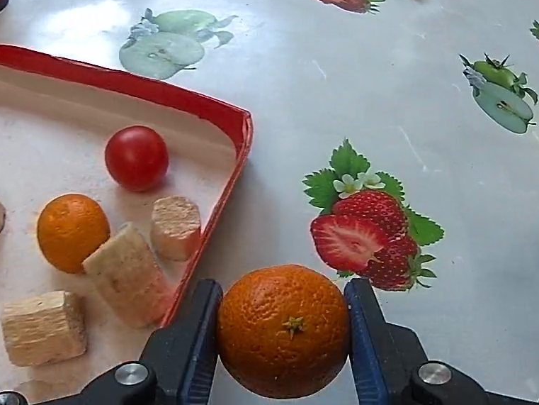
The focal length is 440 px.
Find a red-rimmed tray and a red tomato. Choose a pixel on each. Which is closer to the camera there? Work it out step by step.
Red-rimmed tray: at (10, 98), depth: about 24.5 cm
Red tomato: at (135, 152), depth: about 20.0 cm
Comparison: 20.0 < 24.5
Closer: red tomato
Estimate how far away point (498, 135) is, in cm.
29.3
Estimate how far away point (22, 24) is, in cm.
30.2
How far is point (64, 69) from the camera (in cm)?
23.5
